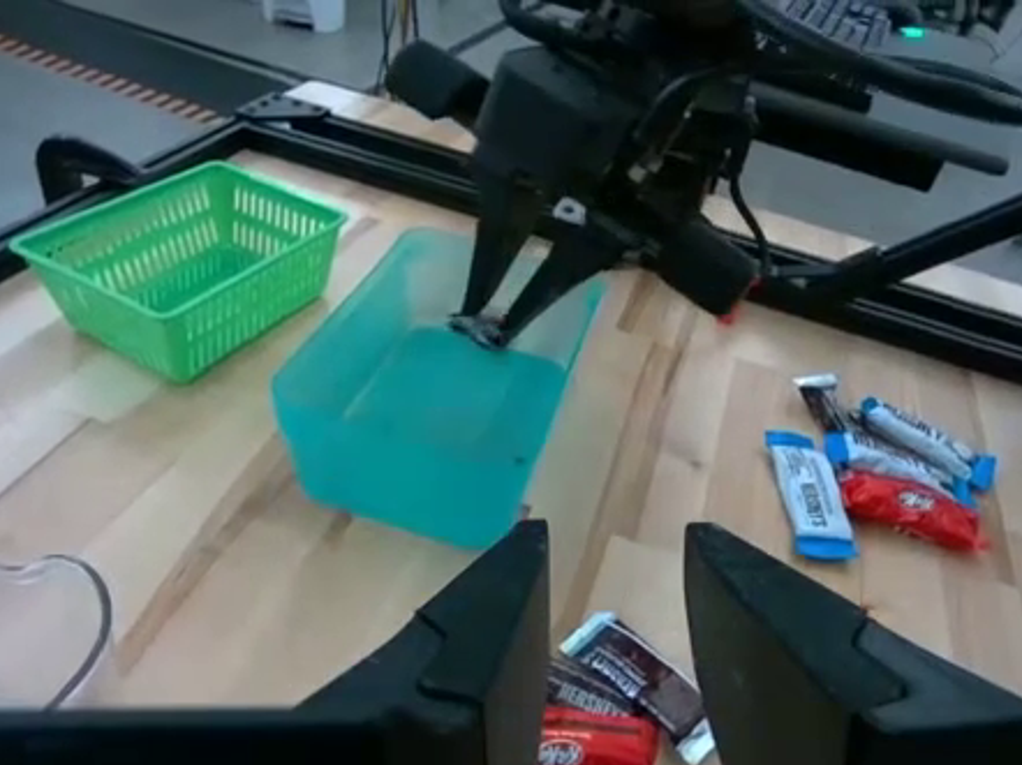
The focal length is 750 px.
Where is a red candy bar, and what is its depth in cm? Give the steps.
Position in the image: (893, 500)
Opposite edges: (840, 484), (982, 533)
Size in pixels = √((982 − 840)² + (533 − 484)²) = 150 px
Actual size ≈ 8.4 cm
Distance from the camera = focal length × actual size / size in pixels = 750 × 8.4 / 150 = 42.0 cm
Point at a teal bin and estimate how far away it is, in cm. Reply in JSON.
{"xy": [415, 412], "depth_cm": 43.1}
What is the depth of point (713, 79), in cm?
30.1
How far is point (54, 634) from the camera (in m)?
0.299
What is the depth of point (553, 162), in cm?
27.8
